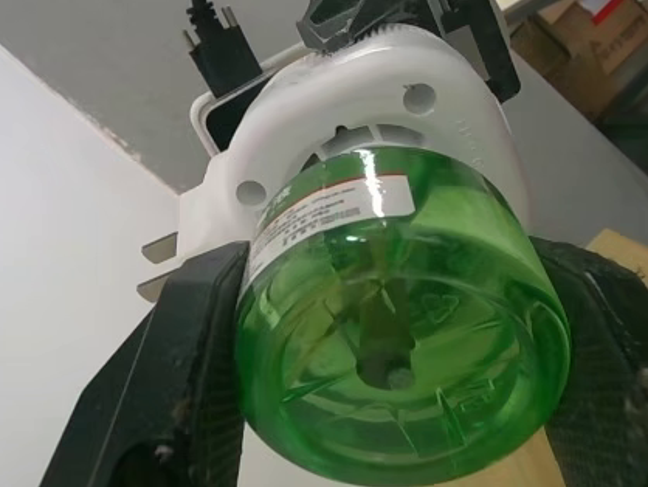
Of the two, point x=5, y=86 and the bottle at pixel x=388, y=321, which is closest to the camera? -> the bottle at pixel x=388, y=321
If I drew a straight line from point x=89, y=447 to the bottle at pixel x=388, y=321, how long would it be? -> 3.5cm
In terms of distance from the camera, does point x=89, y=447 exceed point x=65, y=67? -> no
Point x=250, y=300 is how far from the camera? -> 7.6cm
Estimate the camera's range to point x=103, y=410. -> 6.5cm
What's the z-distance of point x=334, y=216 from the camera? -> 7.5cm
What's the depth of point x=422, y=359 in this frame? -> 7.8cm
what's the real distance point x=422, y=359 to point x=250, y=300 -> 2.3cm
